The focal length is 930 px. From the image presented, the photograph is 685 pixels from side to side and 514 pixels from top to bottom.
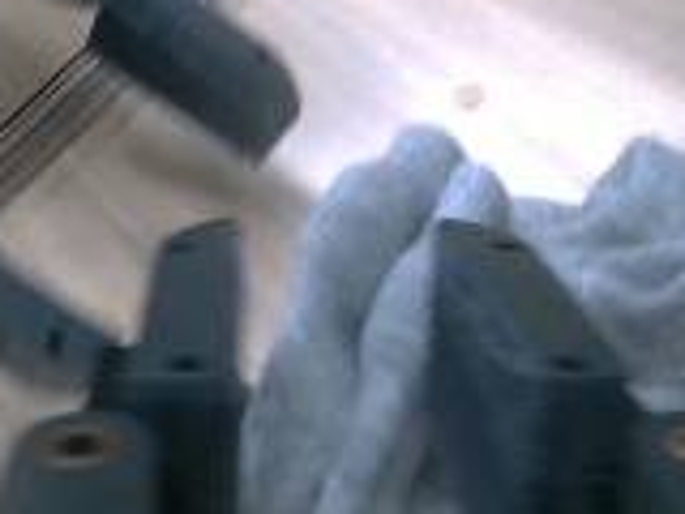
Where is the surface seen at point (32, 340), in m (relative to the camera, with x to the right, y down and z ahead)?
(-0.043, 0.012, 0.126)

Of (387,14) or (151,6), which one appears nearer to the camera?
(151,6)

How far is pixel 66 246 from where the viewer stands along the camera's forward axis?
0.653ft

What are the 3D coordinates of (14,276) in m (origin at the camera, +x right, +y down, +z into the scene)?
(-0.047, 0.003, 0.128)

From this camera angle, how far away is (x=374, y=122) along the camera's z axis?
186mm

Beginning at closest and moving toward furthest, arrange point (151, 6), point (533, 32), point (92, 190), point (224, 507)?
point (224, 507) → point (151, 6) → point (533, 32) → point (92, 190)

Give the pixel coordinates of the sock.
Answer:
(635, 263)

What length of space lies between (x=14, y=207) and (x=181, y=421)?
15.5 centimetres

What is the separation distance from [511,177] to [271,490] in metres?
0.087

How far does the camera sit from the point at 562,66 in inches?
6.96

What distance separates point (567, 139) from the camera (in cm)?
16.9

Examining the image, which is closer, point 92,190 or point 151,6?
point 151,6

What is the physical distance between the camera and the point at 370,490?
0.322 feet

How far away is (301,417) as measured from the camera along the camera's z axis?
0.102 meters

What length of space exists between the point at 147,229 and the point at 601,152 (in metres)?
0.091

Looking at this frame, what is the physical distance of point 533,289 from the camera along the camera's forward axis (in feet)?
0.276

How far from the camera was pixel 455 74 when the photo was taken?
18.5 centimetres
